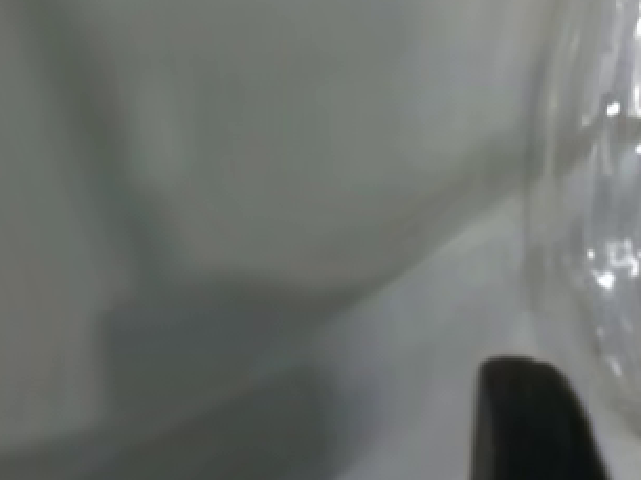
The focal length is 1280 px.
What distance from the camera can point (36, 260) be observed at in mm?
97

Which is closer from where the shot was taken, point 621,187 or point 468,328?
point 468,328

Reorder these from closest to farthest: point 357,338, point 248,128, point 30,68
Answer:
point 30,68
point 248,128
point 357,338

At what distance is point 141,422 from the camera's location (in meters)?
0.110

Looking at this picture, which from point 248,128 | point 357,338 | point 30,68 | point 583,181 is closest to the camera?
point 30,68

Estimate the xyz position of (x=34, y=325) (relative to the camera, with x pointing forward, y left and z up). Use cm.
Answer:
(9.8, 2.2, -0.7)

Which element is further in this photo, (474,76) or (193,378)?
(474,76)

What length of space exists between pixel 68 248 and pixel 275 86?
0.027 m

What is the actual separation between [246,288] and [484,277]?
0.139 ft

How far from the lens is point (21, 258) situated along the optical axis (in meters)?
0.096

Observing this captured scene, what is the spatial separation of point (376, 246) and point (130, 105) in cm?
3.9

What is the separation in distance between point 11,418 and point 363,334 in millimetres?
45

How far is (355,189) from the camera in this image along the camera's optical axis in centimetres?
12.8

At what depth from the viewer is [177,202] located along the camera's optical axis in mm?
108

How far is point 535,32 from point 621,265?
4.3 cm

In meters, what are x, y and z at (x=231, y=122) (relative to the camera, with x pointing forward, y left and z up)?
(0.111, 0.008, 0.010)

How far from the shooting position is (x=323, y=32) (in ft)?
0.391

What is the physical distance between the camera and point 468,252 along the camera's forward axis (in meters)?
0.147

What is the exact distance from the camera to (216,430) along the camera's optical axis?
11.8 cm

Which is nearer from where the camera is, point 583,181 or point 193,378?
point 193,378

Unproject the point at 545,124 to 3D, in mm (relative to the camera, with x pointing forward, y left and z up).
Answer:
(155, -27, 14)

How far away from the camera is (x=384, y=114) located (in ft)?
0.424

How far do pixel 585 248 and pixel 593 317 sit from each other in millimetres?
11
